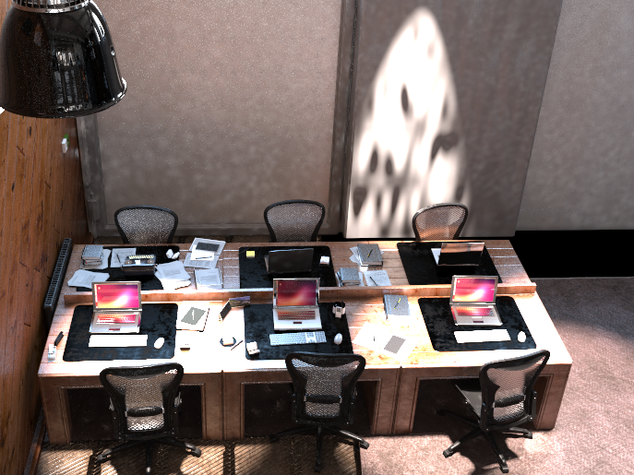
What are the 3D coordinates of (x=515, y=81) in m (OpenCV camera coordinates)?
(1.96, -1.55, 8.09)

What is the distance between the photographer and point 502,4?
764cm

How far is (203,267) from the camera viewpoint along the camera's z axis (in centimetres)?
731

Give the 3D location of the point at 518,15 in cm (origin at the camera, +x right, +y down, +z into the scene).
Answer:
(190, -210, 771)

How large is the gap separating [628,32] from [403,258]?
131 inches

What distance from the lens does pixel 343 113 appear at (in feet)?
27.6

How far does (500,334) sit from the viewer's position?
671cm

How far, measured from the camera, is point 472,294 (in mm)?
6987

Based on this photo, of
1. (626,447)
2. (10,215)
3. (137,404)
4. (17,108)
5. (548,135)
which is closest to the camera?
(17,108)

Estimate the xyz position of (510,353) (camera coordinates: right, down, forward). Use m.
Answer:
(1.53, 0.92, 6.55)

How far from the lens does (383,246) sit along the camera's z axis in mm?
7736

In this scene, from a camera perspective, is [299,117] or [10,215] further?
[299,117]

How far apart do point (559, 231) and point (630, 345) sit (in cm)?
199

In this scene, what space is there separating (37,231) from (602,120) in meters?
5.89

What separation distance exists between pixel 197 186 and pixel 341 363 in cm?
350

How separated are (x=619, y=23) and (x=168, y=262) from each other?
5050 mm

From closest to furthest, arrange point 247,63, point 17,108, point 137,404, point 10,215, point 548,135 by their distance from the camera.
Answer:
point 17,108, point 10,215, point 137,404, point 247,63, point 548,135

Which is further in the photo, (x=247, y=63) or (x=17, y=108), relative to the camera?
(x=247, y=63)

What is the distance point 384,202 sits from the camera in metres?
8.73

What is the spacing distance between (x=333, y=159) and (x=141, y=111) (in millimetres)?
2062

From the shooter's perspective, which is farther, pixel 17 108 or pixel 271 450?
pixel 271 450

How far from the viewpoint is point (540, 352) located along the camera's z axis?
6090 mm

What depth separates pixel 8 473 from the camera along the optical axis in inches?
225
